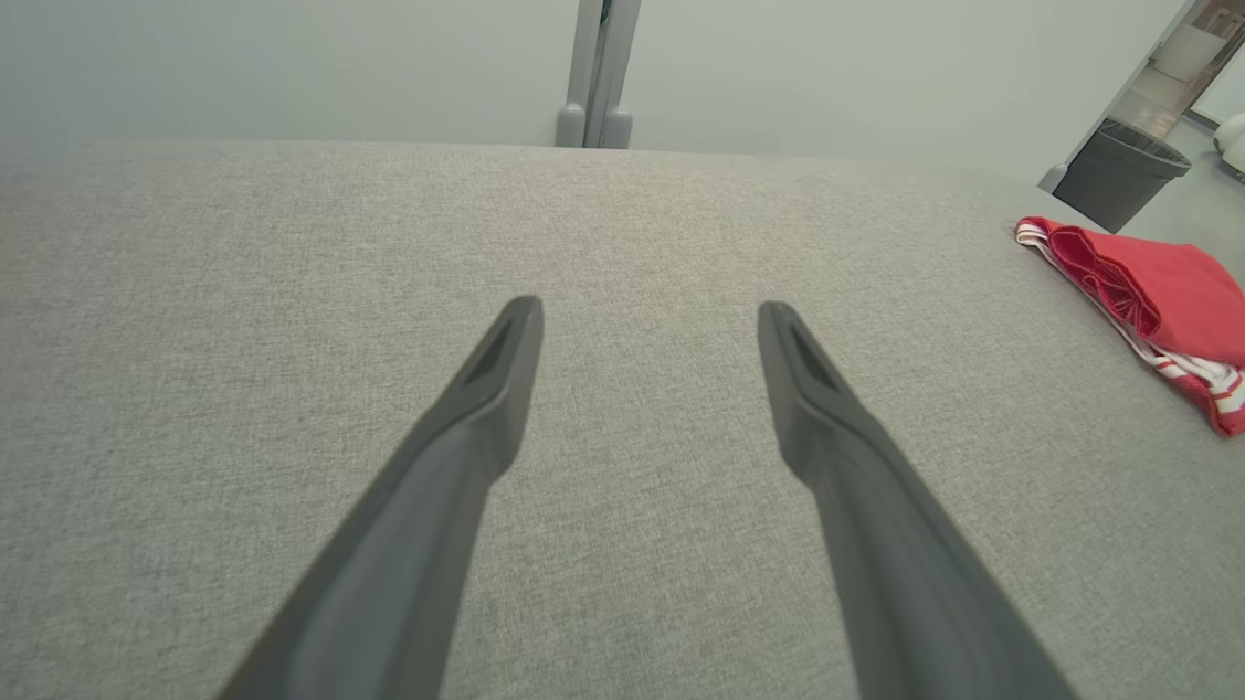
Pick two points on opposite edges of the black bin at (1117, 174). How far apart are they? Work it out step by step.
Physical span ≈ 17.5 cm
Edge pixels: (1081, 150), (1151, 196)
Span in pixels = √((1151 − 1081)² + (196 − 150)²) = 84 px
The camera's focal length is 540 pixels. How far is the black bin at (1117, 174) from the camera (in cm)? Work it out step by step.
Depth = focal length × physical span / span in pixels = 540 × 17.5 / 84 = 112.5 cm
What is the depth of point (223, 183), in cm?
28.7
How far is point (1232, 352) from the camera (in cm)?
36.0
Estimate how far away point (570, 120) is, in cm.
76.9
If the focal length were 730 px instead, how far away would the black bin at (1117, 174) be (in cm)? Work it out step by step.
Depth = focal length × physical span / span in pixels = 730 × 17.5 / 84 = 152.1 cm
